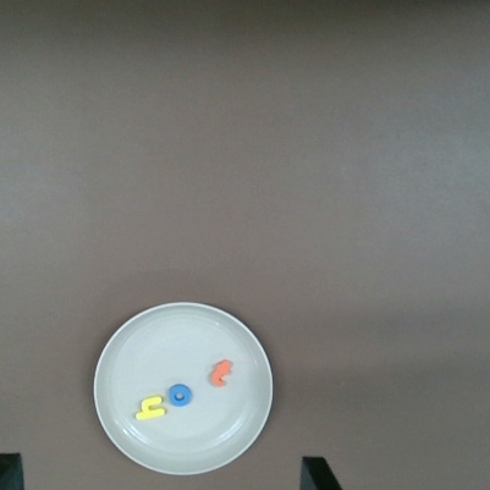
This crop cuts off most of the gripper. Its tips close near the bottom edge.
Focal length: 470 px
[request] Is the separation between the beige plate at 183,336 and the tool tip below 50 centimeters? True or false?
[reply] true
